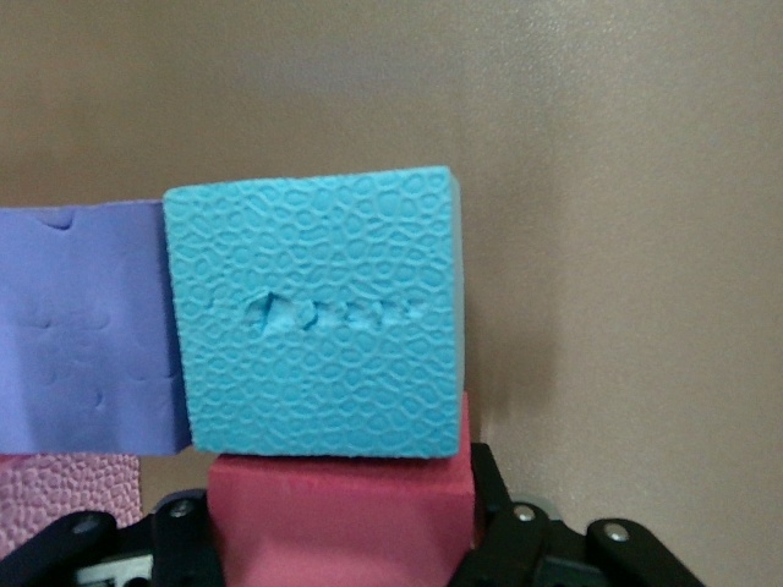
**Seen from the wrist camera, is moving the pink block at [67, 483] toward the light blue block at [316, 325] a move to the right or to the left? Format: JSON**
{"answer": "right"}

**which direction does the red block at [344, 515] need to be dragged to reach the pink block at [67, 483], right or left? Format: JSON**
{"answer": "left"}

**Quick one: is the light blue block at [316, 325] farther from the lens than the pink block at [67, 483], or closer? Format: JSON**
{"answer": "closer"}

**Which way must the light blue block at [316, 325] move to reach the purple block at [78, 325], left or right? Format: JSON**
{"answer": "left"}

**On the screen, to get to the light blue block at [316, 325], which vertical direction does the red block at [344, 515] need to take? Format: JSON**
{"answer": "up"}

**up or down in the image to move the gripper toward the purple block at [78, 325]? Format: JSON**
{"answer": "up"}

